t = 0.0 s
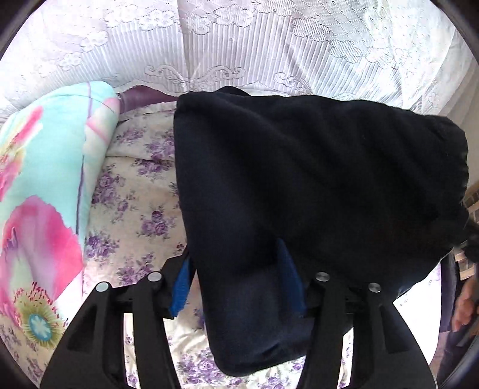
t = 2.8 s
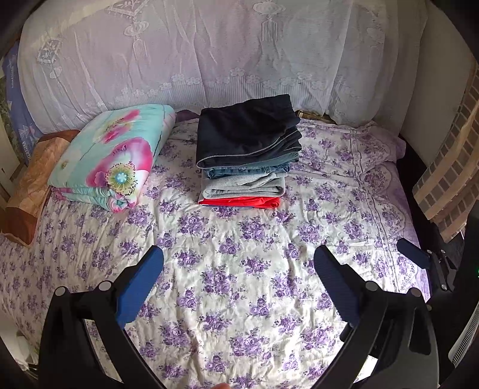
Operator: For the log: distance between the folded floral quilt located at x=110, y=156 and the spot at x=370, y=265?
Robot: 32.3 inches
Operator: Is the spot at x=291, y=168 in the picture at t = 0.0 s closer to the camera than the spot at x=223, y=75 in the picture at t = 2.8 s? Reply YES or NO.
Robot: YES
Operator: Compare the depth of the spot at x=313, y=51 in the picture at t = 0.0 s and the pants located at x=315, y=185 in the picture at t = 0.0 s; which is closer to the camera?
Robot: the pants located at x=315, y=185 in the picture at t = 0.0 s
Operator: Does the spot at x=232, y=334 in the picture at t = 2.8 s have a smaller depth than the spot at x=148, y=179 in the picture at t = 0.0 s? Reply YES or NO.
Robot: NO
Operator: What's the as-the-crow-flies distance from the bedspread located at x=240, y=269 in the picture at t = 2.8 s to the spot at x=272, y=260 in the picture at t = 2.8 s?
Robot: 3.2 inches
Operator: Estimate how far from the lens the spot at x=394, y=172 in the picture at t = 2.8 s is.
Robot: 22.0 inches
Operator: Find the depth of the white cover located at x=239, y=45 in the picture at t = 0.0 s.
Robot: 7.9 inches
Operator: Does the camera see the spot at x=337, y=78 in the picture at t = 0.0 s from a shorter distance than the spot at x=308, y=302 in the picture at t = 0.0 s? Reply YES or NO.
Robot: NO
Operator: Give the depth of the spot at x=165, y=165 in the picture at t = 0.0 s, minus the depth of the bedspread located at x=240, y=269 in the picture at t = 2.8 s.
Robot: -5.1 inches
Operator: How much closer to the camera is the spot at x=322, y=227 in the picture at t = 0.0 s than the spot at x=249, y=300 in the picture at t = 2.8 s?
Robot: 9.0 inches
